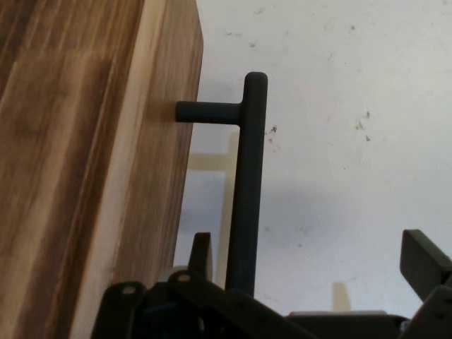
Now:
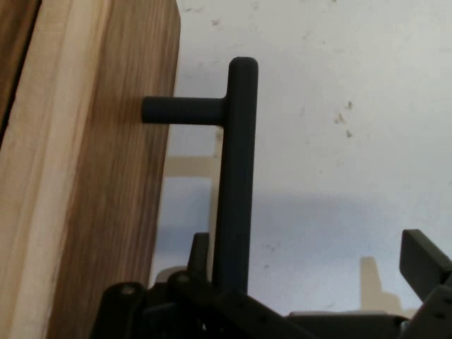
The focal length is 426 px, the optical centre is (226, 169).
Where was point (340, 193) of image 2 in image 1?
[361, 187]
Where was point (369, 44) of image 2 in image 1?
[385, 65]
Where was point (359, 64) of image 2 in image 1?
[376, 81]
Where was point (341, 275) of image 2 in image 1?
[362, 253]
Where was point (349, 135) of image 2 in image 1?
[368, 140]
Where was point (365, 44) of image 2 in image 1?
[381, 65]
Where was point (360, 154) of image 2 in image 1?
[377, 155]
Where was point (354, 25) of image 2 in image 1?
[371, 49]
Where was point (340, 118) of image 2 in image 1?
[360, 125]
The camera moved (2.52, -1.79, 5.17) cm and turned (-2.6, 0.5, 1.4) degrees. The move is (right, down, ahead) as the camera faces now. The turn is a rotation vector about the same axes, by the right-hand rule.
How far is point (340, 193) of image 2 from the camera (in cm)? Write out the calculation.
Match in image 1: (361, 187)
Lens distortion: small
Corrected for the turn = (361, 187) rotated by (2.6, -0.5, -1.4) degrees = (357, 164)
Shift in y = 164 - 193 = -29 px
Pixels from centre = 164 - 169 = -5 px
Depth = (focal length * move down - pixels from centre * move ahead) / shift = (426 * (-1.79) - (-5) * 5.17) / (-29) = (-762.54 - (-25.85)) / (-29) = -736.69 / (-29) = 25.4 cm
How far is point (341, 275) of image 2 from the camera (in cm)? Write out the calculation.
Match in image 1: (362, 253)
Lens distortion: small
Corrected for the turn = (362, 253) rotated by (2.6, -0.5, -1.4) degrees = (359, 230)
Shift in y = 230 - 275 = -45 px
Pixels from centre = 230 - 169 = 61 px
Depth = (focal length * move down - pixels from centre * move ahead) / shift = (426 * (-1.79) - 61 * 5.17) / (-45) = (-762.54 - 315.37) / (-45) = -1077.91 / (-45) = 24.0 cm
